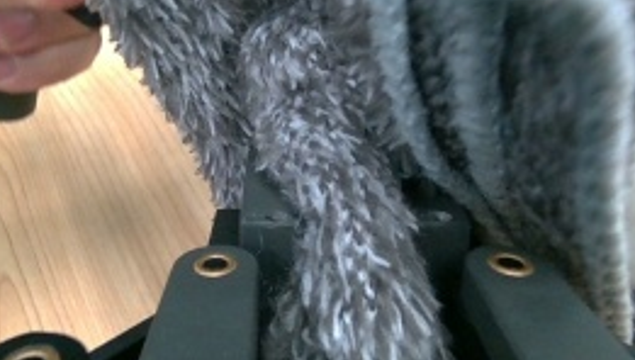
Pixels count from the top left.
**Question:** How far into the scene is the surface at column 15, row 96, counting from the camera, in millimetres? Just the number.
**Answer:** 161

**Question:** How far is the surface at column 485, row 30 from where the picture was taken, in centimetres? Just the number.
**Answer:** 7.0

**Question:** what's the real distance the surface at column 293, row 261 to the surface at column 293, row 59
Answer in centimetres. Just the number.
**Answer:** 3.3

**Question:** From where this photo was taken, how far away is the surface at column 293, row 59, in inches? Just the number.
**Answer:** 3.4

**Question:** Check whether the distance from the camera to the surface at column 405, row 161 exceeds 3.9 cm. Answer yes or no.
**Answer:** yes

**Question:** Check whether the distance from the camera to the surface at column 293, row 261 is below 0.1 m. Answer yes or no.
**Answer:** yes

